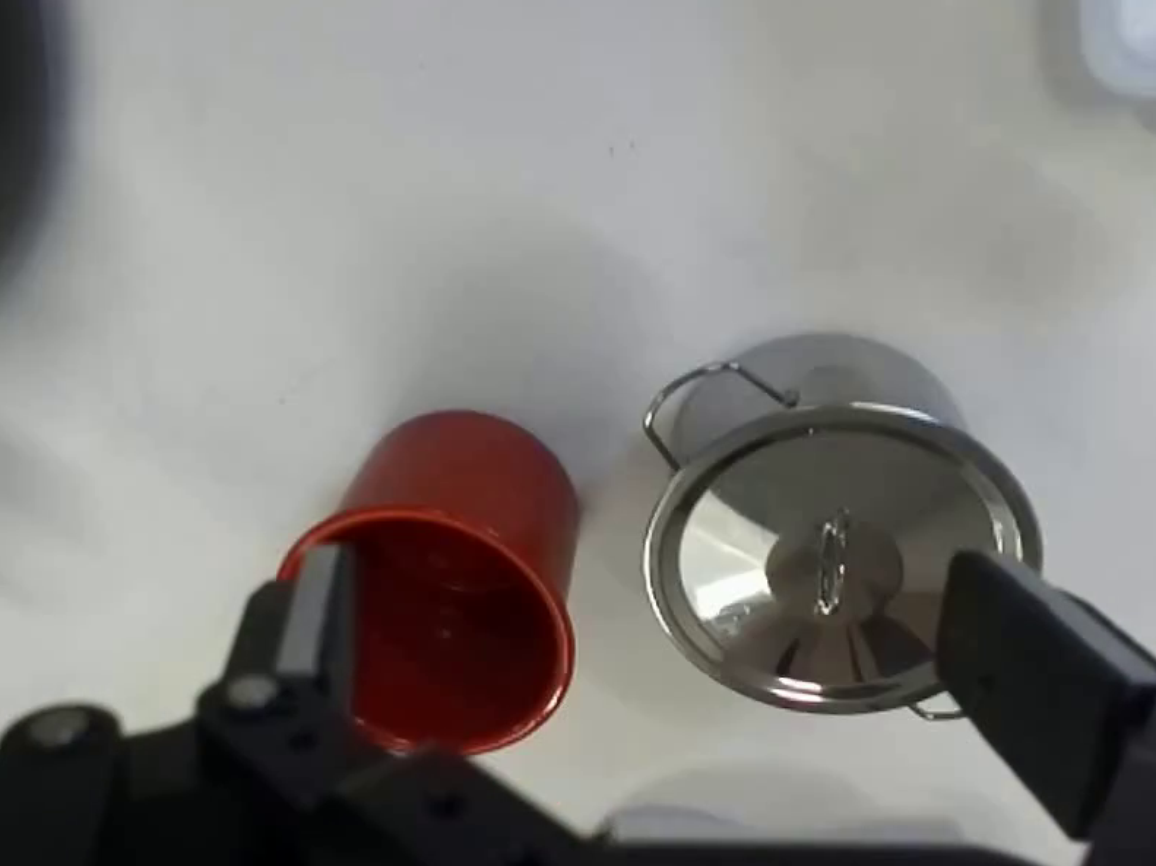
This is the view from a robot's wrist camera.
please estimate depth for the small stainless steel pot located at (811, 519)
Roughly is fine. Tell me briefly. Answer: Close to 288 millimetres.
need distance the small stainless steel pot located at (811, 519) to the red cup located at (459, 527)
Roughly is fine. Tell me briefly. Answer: approx 95 millimetres
